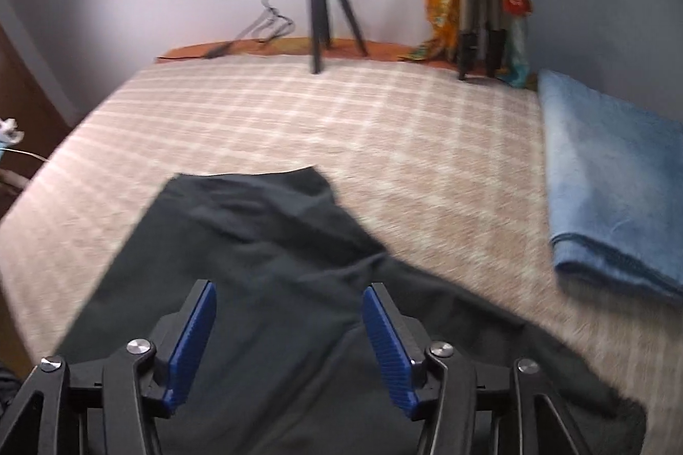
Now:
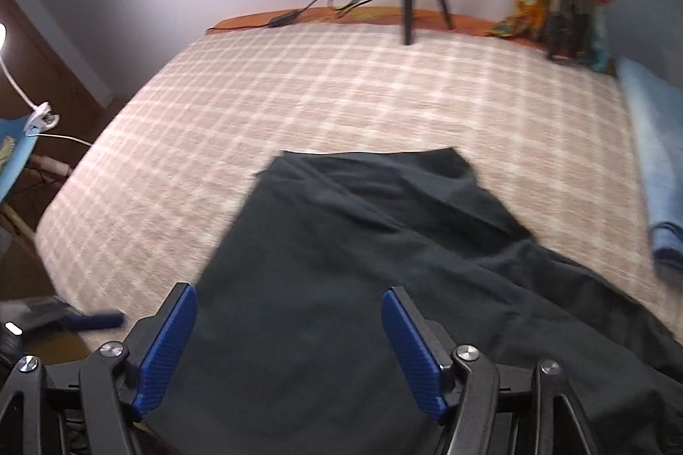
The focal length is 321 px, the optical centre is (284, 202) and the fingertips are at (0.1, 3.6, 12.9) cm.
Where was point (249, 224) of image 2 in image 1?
[141, 235]
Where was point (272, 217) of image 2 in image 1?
[158, 229]
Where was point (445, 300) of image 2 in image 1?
[286, 307]
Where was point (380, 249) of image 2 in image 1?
[236, 258]
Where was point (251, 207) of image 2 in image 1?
[145, 220]
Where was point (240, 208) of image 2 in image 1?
[138, 221]
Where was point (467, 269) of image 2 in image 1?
[311, 280]
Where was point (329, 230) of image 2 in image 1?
[199, 241]
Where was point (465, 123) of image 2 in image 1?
[346, 144]
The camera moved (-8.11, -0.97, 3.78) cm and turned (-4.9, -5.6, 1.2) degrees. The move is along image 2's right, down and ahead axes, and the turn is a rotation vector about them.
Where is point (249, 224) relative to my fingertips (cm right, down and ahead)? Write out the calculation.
In image 1: (141, 235)
Lens distortion: too large to triangulate
Depth by eye ~ 27.4 cm
Right of the camera = (x - centre x) * depth / focal length = (249 - 284) * 27.4 / 321 = -3.0 cm
Down from the camera = (y - centre y) * depth / focal length = (224 - 202) * 27.4 / 321 = 1.9 cm
From the fingertips = (right, down, depth) - fingertips = (-3.0, 1.9, 27.4) - (0.1, 3.6, 12.9) = (-3.1, -1.7, 14.5) cm
Between the fingers? no
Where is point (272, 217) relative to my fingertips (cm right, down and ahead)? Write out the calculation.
In image 1: (158, 229)
Lens distortion: too large to triangulate
Depth by eye ~ 26.7 cm
Right of the camera = (x - centre x) * depth / focal length = (272 - 284) * 26.7 / 321 = -1.0 cm
Down from the camera = (y - centre y) * depth / focal length = (217 - 202) * 26.7 / 321 = 1.2 cm
From the fingertips = (right, down, depth) - fingertips = (-1.0, 1.2, 26.7) - (0.1, 3.6, 12.9) = (-1.1, -2.4, 13.8) cm
Between the fingers? no
